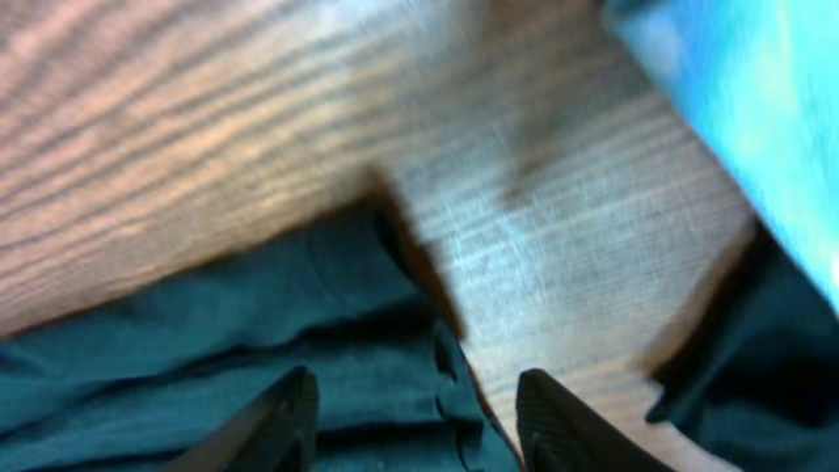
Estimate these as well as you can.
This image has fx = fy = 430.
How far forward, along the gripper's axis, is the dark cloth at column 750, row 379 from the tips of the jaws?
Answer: Still 2.4 cm.
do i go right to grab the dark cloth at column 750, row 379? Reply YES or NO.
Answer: YES
